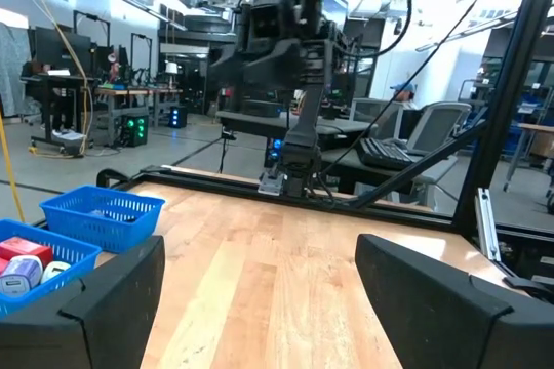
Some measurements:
tool tip to the red block located at column 16, row 246, in tool frame
left by 248 mm / down by 132 mm / forward by 227 mm
